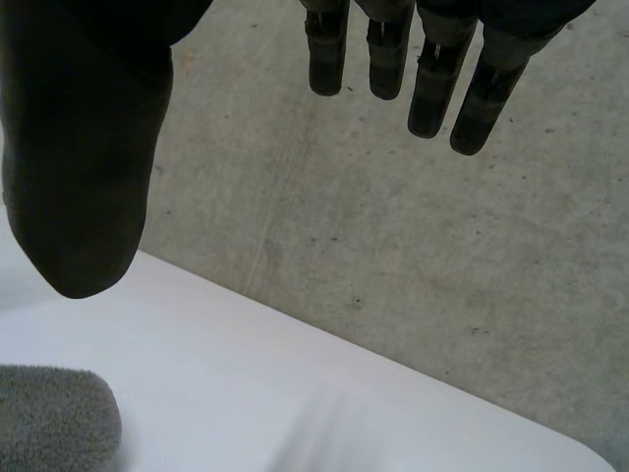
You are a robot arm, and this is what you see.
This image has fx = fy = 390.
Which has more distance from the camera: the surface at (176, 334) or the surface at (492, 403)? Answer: surface at (492, 403)
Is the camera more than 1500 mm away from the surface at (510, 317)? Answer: No
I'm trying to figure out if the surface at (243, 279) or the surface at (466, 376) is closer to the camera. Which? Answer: surface at (466, 376)
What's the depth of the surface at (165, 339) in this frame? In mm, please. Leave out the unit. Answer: 529
